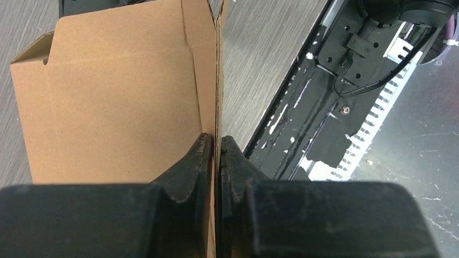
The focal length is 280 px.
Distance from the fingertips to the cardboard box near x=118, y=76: 0.066 m.
